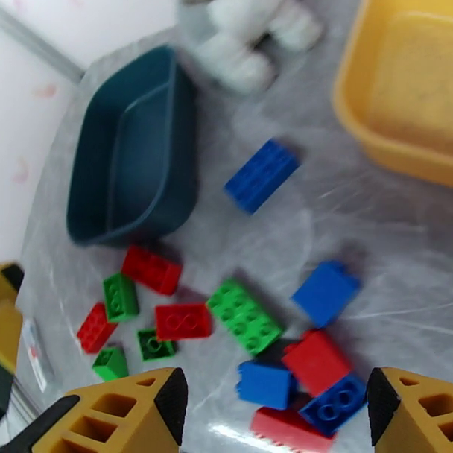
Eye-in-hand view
1. Suppose the left side of the image were blacked out. Would the part of the yellow tub at (x=436, y=87) be hidden?
no
2. With pixel columns counted from the left edge, is the red block at (x=97, y=329)'s column minus the centre column negative or positive?
negative
3. In 'from the camera, the green brick at (x=246, y=320) is on the ___ of the blue cube at (x=326, y=291)', which option is incorrect, right or left?
right
4. Which way, right or left, is the wrong direction to pan the camera to centre the yellow tub at (x=436, y=87)?
left
5. If the wrist camera were aimed at the green brick at (x=246, y=320), which way should it pan to aim at the red block at (x=97, y=329), right or left?
left
6. In a selfie-style mirrored version of this photo, is the blue cube at (x=326, y=291) on the left side?
yes
